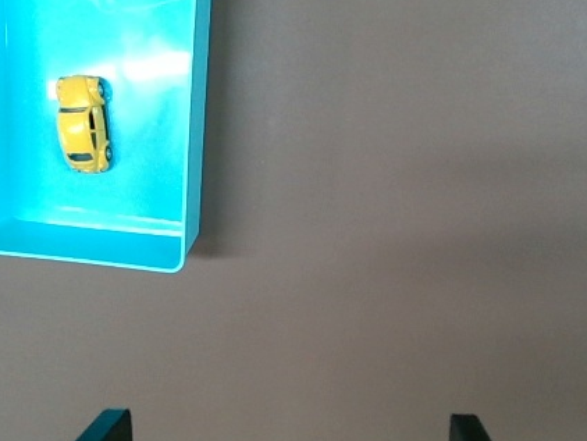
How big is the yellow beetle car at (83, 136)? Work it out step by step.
Physical span: about 10.2 cm
Edges: (76, 75), (88, 172)
Span in the image = sqrt((88 - 76)^2 + (172 - 75)^2) = 98 px
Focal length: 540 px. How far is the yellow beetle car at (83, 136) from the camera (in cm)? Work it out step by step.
Distance from the camera = focal length * physical span / span in the image = 540 * 10.2 / 98 = 56.2 cm
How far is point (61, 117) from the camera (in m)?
0.56
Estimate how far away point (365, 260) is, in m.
0.64
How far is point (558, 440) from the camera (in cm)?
69.7
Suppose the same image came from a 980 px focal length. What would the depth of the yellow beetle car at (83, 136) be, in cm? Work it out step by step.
Distance from the camera = focal length * physical span / span in the image = 980 * 10.2 / 98 = 102.0 cm
